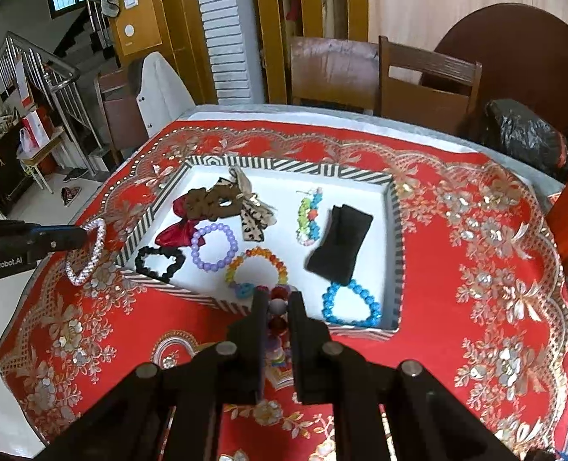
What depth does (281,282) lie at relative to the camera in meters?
0.28

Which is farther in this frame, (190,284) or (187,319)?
(190,284)

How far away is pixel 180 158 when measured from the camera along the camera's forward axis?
0.47m

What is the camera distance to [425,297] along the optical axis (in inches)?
10.23

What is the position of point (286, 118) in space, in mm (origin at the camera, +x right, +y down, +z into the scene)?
(7, -254, 546)

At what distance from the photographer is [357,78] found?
2.662ft

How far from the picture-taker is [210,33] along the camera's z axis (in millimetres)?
859

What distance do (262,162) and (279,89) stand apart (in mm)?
826

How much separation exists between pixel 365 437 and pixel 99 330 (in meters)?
0.34

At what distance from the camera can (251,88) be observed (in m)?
1.07

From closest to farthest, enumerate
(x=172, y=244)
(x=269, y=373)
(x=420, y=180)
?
(x=269, y=373), (x=172, y=244), (x=420, y=180)

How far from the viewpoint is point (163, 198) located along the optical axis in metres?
0.35

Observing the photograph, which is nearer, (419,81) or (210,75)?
(419,81)

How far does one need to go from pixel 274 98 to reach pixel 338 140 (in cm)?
73.8

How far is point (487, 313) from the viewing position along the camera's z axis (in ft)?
0.76

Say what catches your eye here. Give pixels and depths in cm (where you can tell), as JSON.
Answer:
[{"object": "black pouch", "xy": [341, 245], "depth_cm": 27.3}, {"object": "black scrunchie", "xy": [158, 261], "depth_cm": 30.7}, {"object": "purple bead bracelet", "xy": [214, 247]}]

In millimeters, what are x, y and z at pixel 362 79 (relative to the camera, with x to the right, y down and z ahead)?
(297, -559, 805)

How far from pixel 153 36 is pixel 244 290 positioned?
121.5 cm
